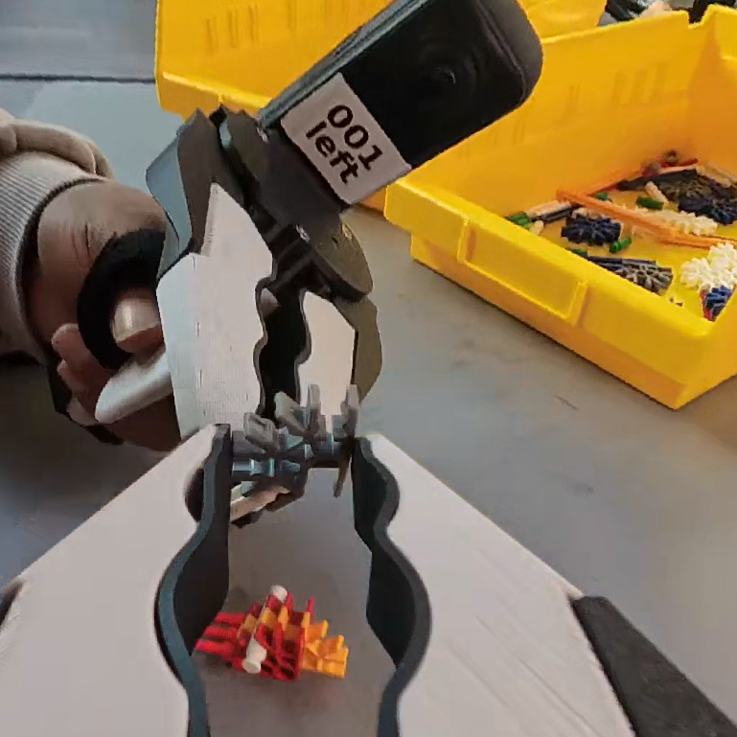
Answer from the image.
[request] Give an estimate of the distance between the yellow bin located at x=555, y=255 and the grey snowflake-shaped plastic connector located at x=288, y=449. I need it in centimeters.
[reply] approximately 27.2 cm
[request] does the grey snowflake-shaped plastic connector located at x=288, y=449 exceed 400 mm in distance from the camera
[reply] nope
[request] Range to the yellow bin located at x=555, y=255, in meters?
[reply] approximately 0.398 m
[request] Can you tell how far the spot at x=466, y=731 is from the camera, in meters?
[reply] approximately 0.073 m
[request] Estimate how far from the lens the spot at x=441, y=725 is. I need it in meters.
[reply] approximately 0.073 m
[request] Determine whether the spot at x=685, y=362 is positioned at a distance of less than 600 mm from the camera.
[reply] yep
